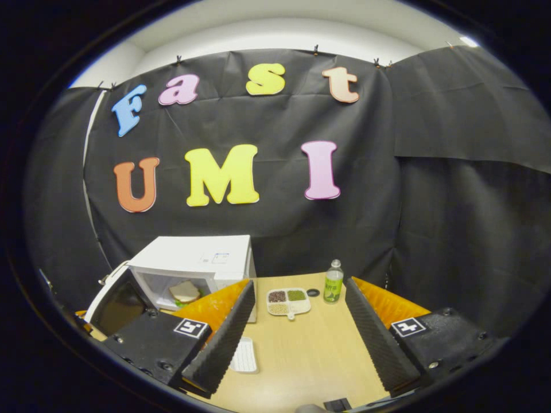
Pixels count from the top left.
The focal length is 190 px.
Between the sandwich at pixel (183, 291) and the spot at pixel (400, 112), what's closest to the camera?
the sandwich at pixel (183, 291)
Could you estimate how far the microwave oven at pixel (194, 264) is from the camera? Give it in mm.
approx. 476mm
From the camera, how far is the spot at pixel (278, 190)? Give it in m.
approx. 0.833m
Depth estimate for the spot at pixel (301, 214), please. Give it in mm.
approx. 846mm
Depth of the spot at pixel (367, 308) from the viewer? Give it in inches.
approx. 3.3in
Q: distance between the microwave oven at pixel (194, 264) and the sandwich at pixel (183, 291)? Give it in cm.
approx. 19.6cm
